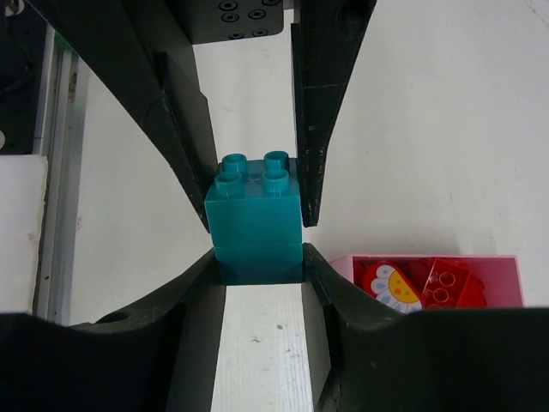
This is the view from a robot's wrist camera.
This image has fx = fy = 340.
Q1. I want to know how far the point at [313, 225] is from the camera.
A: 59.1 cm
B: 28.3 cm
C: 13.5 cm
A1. C

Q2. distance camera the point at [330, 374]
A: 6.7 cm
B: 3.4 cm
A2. A

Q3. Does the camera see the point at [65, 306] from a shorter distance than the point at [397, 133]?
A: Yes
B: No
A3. A

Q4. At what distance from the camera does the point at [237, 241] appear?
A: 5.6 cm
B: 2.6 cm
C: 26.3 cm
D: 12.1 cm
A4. D

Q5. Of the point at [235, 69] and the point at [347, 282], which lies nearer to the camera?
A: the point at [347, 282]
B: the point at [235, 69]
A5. A

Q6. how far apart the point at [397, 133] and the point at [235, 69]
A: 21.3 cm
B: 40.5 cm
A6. A

